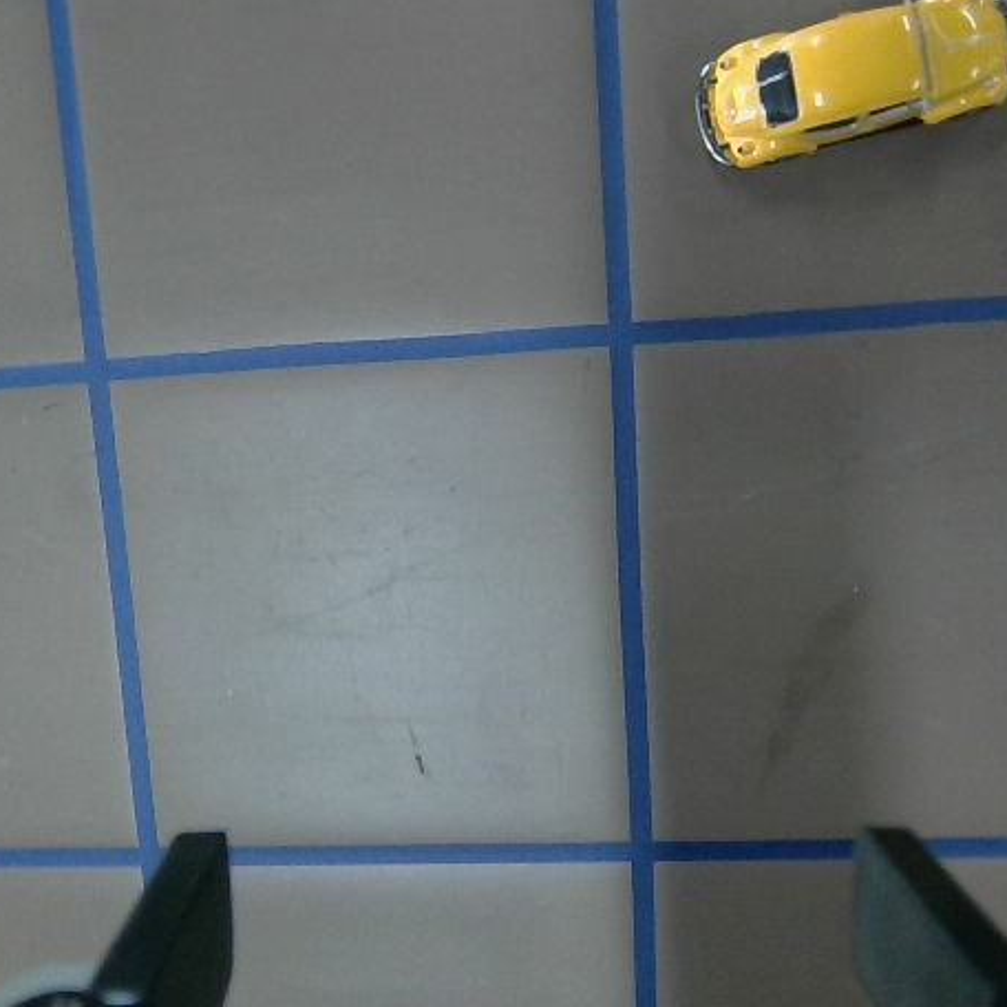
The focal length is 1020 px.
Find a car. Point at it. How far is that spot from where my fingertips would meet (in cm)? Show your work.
Where the fingertips would meet: at (548, 847), depth ≈ 16.0 cm
Car: at (933, 58), depth ≈ 38.9 cm
Ahead = object depth − fingertip depth = 38.9 − 16.0 = 22.9 cm
Right of the fingertips ≈ 16.4 cm
Down from the fingertips ≈ -21.8 cm
Straight-line distance = √(ahead² + right² + down²) = √(22.9² + 16.4² + (-21.8)²) = 35.6 cm
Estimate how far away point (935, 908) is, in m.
0.121
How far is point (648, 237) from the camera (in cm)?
44.3
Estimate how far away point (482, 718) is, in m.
0.482
